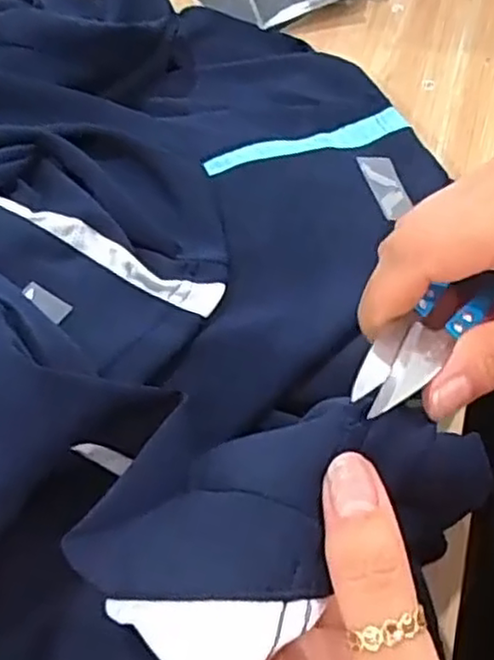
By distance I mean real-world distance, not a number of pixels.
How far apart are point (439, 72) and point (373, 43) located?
66mm

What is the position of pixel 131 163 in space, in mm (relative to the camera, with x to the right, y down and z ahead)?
(-66, -97, 393)

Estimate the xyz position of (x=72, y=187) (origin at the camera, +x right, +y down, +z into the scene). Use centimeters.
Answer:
(-9.0, -7.6, 36.0)

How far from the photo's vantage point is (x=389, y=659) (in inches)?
6.20

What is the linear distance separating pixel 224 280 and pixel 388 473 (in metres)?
0.20

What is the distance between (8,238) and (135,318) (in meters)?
0.07

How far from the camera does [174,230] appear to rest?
1.240 ft

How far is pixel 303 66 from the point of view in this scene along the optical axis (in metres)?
0.52

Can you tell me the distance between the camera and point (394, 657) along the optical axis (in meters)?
0.16

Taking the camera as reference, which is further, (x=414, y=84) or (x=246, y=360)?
(x=414, y=84)

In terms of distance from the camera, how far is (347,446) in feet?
0.59

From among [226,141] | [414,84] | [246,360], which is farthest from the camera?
[414,84]

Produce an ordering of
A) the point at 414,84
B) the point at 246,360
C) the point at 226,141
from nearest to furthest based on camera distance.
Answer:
the point at 246,360 → the point at 226,141 → the point at 414,84

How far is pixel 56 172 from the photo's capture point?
0.36m

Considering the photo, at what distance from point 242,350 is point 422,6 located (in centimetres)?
40.3

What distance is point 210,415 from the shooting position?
33.5 centimetres

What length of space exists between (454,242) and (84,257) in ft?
0.68

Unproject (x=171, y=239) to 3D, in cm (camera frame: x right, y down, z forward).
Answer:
(-4.0, -5.1, 37.5)

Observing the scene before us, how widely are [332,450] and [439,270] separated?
0.193 feet

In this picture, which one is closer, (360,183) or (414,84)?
(360,183)

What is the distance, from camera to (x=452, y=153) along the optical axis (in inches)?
19.88

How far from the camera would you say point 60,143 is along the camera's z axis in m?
0.36

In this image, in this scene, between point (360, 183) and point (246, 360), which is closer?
point (246, 360)
